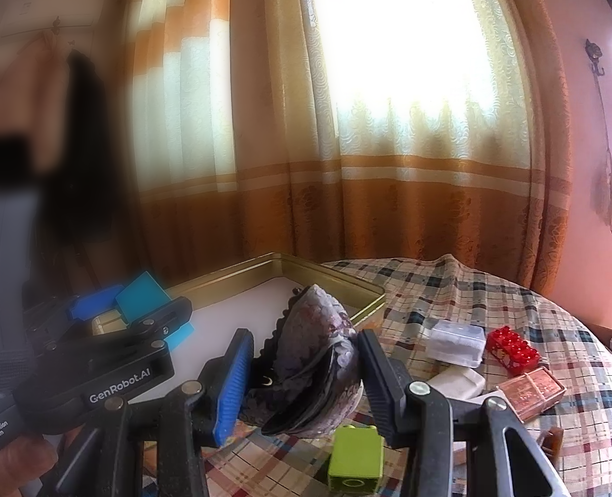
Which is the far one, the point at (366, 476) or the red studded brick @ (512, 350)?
red studded brick @ (512, 350)
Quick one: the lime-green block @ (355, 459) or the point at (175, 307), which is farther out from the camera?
point at (175, 307)
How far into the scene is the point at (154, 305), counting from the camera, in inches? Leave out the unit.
6.8
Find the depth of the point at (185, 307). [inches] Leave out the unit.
6.6
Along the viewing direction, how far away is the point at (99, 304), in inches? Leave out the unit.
6.6
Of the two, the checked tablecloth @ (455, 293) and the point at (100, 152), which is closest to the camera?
checked tablecloth @ (455, 293)
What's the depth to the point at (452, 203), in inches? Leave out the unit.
23.1
